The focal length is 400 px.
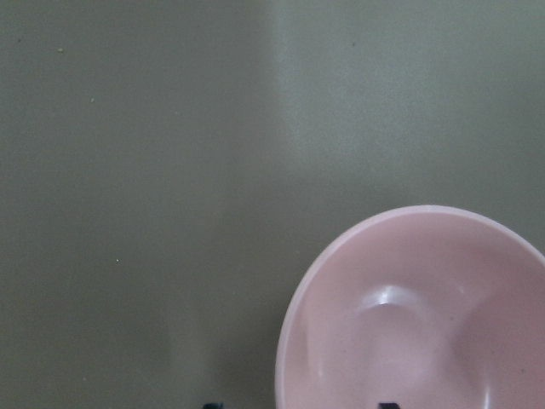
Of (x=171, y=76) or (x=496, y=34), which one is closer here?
(x=171, y=76)

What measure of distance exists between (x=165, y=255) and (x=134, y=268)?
0.016m

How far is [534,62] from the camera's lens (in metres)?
0.265

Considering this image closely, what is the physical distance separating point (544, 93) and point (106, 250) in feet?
0.939

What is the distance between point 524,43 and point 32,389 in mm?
352

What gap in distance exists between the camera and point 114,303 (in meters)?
0.191

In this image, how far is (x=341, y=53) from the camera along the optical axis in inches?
9.65

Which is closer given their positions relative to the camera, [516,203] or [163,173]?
[163,173]

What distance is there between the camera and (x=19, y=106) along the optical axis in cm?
20.8

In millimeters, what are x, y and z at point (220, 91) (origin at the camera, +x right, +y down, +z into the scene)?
(-30, -66, 227)

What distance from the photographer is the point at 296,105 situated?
0.760 feet

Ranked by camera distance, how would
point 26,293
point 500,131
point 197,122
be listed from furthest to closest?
point 500,131 > point 197,122 > point 26,293

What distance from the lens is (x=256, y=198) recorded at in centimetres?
21.4

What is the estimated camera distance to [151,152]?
0.696 ft

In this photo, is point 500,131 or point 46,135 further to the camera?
point 500,131

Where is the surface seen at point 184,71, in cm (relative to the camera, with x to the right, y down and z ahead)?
(-5.1, -7.8, 22.7)

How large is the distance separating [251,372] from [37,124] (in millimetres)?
168

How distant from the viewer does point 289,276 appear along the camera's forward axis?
0.677 feet

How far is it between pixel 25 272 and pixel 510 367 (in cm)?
24.7

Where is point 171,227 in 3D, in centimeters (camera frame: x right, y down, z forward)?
(-5.2, 1.0, 20.4)

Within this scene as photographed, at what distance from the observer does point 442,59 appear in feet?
0.836

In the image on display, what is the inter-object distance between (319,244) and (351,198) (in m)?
0.032

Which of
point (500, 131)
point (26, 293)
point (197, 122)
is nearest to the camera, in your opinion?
point (26, 293)
